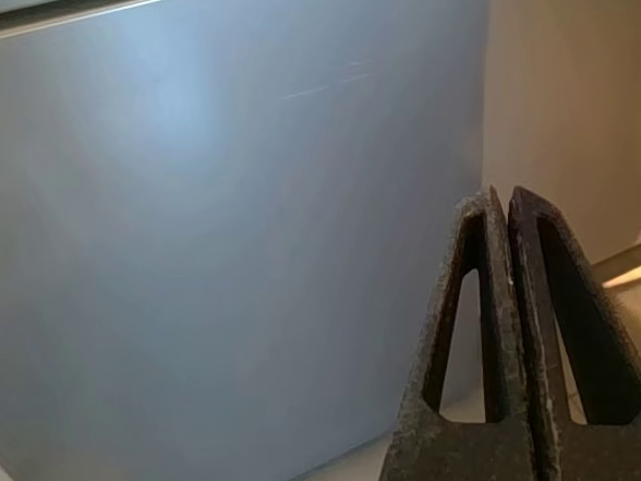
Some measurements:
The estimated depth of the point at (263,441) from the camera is 101 centimeters.
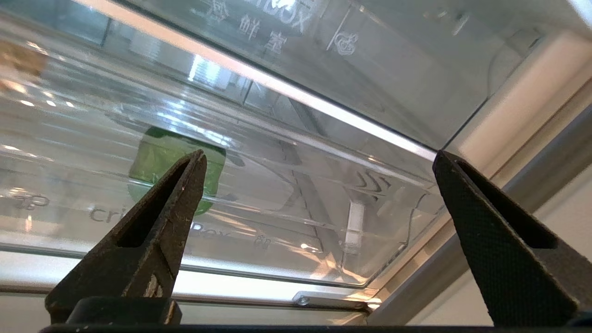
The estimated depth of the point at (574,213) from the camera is 19 centimeters.
